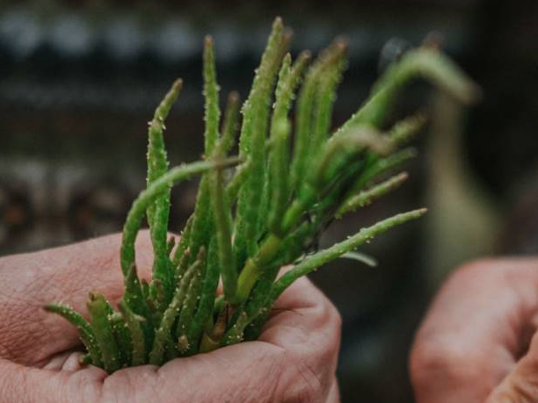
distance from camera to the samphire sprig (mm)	322
